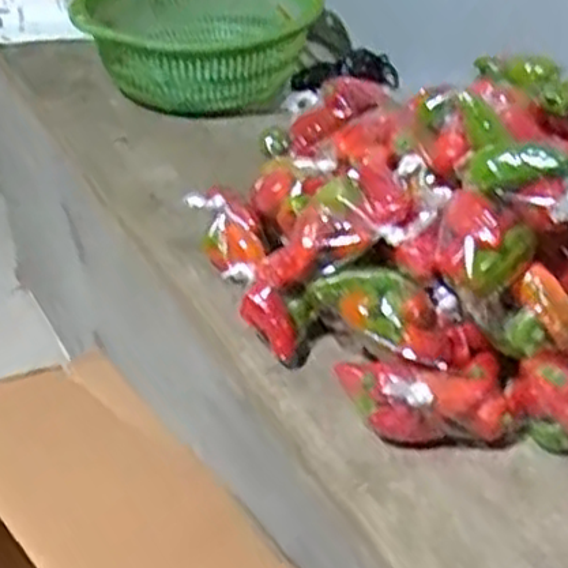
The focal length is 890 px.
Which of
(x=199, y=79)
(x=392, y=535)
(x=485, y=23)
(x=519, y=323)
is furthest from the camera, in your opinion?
(x=485, y=23)

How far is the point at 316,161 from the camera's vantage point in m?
0.83

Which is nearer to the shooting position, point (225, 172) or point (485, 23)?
point (225, 172)

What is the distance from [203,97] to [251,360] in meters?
0.41

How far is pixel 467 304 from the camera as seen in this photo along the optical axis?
0.67 meters

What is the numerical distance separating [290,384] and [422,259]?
0.15 meters

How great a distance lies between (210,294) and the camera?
0.83m

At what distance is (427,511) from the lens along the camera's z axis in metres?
0.65

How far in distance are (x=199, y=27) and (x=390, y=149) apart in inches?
19.38

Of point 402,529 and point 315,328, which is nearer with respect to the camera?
point 402,529

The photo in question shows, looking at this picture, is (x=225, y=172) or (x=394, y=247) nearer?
(x=394, y=247)

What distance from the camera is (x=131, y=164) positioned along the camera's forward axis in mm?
1016

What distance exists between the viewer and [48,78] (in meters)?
1.21

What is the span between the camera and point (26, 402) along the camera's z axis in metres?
0.70

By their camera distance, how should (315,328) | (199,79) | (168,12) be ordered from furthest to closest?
(168,12) → (199,79) → (315,328)

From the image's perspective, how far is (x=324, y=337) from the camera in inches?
30.72

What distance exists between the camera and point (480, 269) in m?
0.66

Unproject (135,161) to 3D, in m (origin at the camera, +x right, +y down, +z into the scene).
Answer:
(-0.170, -0.140, 1.013)

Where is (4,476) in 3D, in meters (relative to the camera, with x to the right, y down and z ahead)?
(-0.212, 0.146, 0.666)

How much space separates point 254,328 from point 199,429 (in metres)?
0.27

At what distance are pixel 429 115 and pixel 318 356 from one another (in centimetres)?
22.6

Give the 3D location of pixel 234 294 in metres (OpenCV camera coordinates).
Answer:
(-0.044, 0.010, 0.791)

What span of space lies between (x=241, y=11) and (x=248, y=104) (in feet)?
0.67
